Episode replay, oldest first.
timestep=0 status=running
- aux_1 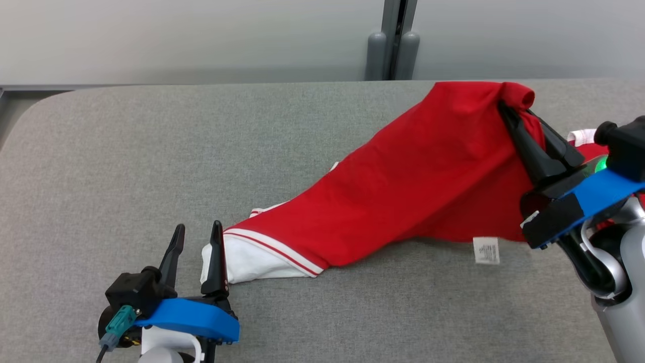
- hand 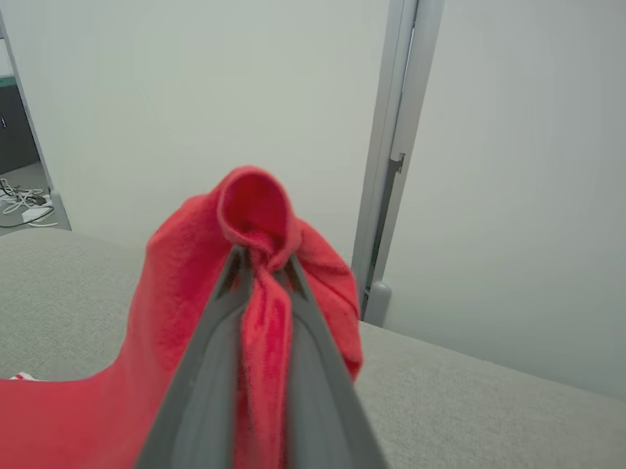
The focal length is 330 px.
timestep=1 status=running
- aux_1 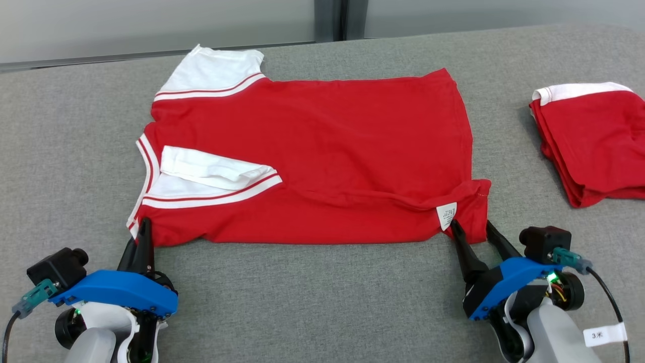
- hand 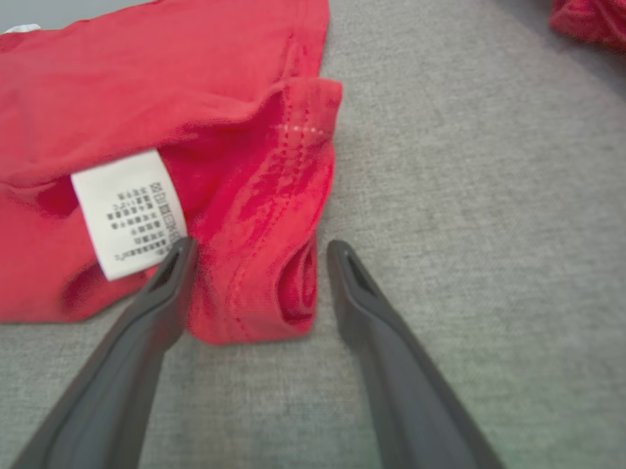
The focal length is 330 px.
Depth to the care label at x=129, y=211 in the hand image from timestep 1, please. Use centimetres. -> 8.7 cm.
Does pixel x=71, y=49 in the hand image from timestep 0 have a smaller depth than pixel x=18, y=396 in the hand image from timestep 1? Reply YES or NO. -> NO.
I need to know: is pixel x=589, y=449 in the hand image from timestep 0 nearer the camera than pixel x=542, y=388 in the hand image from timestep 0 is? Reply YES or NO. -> YES.
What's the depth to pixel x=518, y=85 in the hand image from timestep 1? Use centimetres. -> 12.7 cm.
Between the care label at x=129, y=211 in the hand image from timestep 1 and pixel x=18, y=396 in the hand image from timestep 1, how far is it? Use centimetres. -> 6.6 cm.
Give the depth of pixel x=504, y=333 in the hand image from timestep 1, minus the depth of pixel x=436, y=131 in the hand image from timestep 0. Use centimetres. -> -45.7 cm.
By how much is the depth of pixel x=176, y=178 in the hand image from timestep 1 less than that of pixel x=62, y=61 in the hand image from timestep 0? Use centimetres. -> 58.8 cm.
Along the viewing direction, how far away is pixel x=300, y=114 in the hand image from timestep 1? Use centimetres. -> 9.8 cm.
